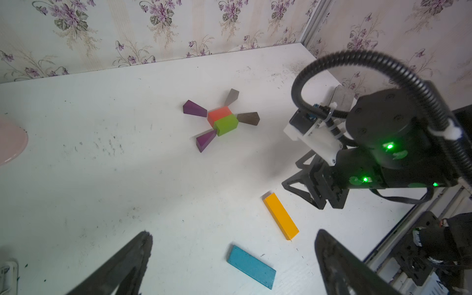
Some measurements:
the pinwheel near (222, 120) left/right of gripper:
left
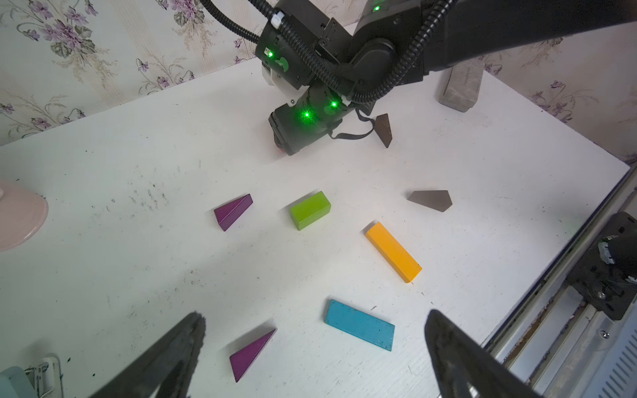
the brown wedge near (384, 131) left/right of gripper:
right
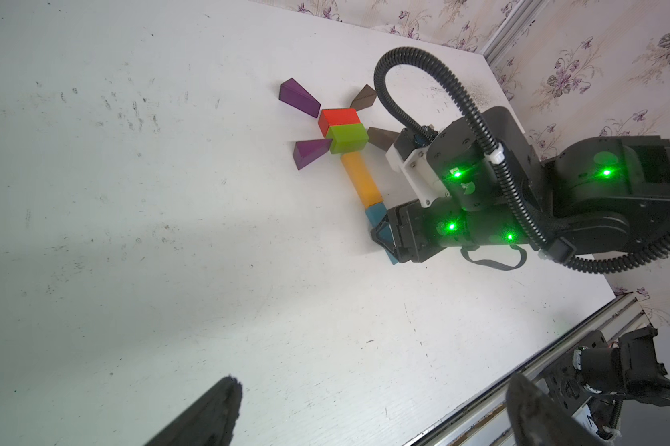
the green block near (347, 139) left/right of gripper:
left
